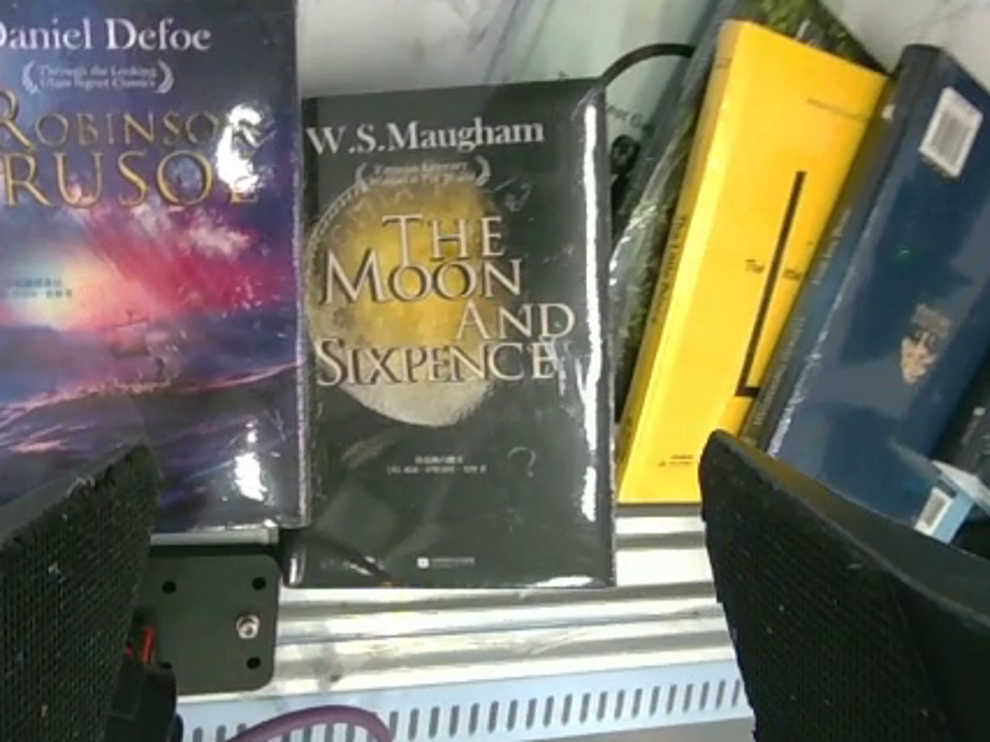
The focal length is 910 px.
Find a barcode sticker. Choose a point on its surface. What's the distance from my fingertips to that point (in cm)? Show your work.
Where the fingertips would meet: at (423, 450), depth ~ 14.9 cm
Barcode sticker: at (954, 128), depth ~ 42.7 cm
Ahead = object depth - fingertip depth = 42.7 - 14.9 = 27.8 cm
Right of the fingertips ~ 24.8 cm
Down from the fingertips ~ -11.7 cm
Distance = sqrt(ahead**2 + right**2 + down**2) = sqrt(27.8**2 + 24.8**2 + (-11.7)**2) = 39.0 cm
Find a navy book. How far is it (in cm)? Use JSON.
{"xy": [98, 156], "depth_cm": 34.7}
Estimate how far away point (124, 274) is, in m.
0.356
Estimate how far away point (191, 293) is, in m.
0.360
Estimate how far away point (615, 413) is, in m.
0.418
